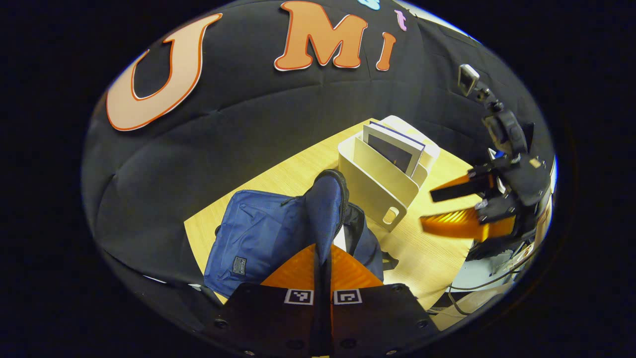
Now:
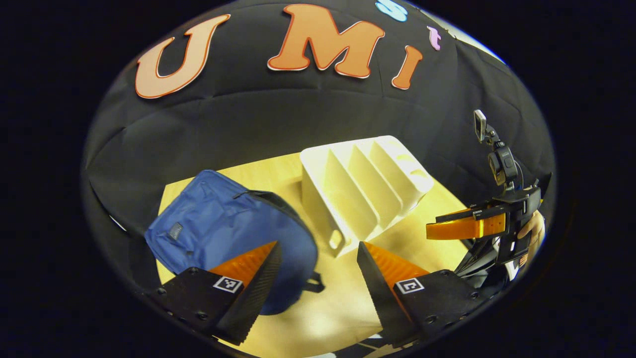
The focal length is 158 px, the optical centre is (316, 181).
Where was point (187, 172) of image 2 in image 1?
[204, 201]
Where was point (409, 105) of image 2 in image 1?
[391, 83]
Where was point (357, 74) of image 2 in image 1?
[351, 65]
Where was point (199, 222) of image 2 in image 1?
[262, 246]
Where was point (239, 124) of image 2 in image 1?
[252, 134]
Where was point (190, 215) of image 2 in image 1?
[246, 243]
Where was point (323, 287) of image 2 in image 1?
[396, 262]
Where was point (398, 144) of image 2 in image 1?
[401, 120]
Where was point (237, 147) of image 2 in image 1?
[253, 159]
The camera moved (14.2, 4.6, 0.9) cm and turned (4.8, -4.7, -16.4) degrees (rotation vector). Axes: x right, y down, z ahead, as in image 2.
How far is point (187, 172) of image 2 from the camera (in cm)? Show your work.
Same point in image 1: (204, 201)
Lens distortion: too large to triangulate
Depth ≈ 47.0 cm
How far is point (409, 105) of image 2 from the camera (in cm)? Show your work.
Same point in image 1: (391, 83)
Lens distortion: too large to triangulate
Depth ≈ 69.3 cm
